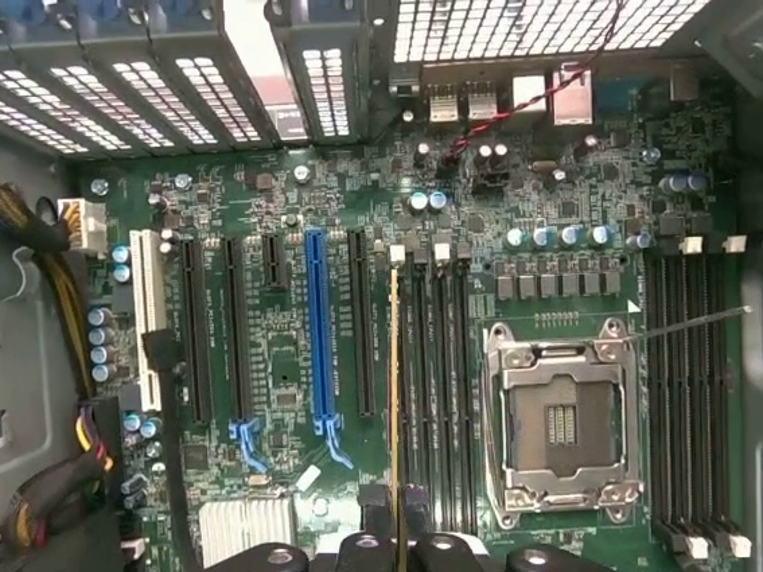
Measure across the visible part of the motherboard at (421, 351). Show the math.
True size ≈ 31.7 cm
Endpoints: (94, 359), (738, 345)
Apparent size = sqrt((738 - 94)^2 + (359 - 345)^2) = 644 px
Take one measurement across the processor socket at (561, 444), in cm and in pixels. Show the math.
True size ≈ 8.3 cm
Endpoints: (557, 342), (565, 509)
Apparent size = sqrt((565 - 557)^2 + (509 - 342)^2) = 167 px
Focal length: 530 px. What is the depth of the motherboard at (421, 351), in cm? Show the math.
Depth = focal length * true size / apparent size = 530 * 31.7 / 644 = 26.1 cm
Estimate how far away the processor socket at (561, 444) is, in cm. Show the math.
Depth = focal length * true size / apparent size = 530 * 8.3 / 167 = 26.3 cm
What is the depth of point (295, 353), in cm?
26.4
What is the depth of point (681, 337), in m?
0.257
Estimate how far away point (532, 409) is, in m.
0.260
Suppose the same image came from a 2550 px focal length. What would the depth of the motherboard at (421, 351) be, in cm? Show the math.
Depth = focal length * true size / apparent size = 2550 * 31.7 / 644 = 125.5 cm
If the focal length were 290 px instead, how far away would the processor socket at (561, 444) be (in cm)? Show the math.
Depth = focal length * true size / apparent size = 290 * 8.3 / 167 = 14.4 cm
